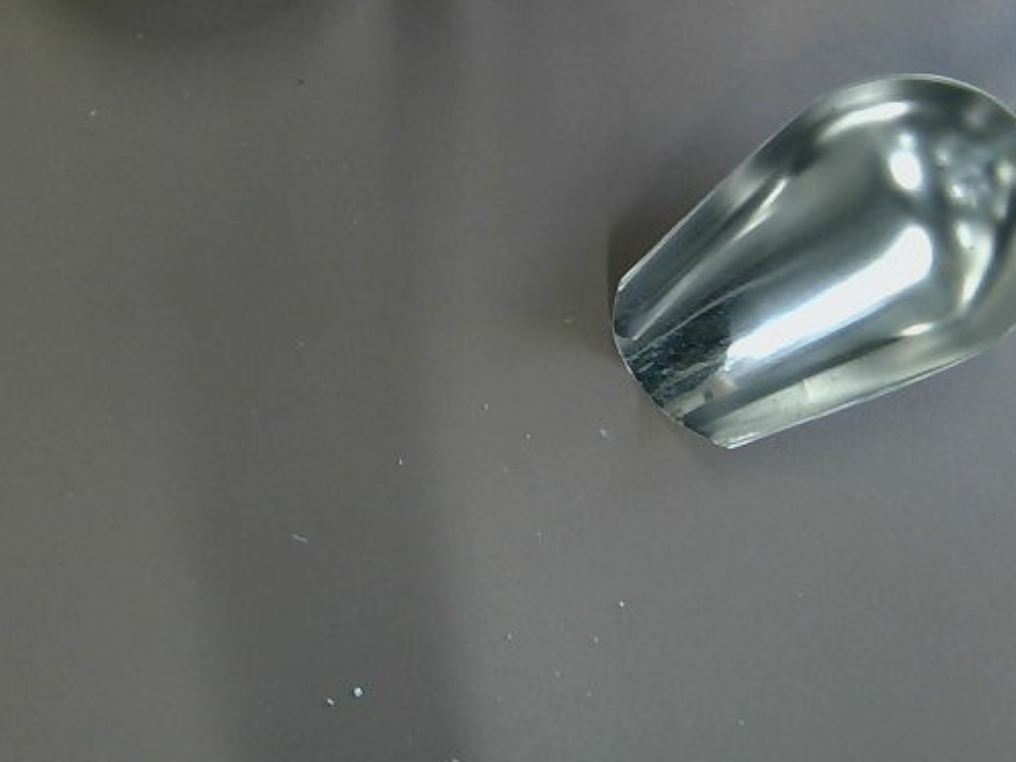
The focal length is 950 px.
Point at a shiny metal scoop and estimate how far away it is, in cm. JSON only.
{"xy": [840, 257], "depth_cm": 32.0}
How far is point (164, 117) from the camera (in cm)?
35.1
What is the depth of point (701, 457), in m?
0.35
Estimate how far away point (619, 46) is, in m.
0.35
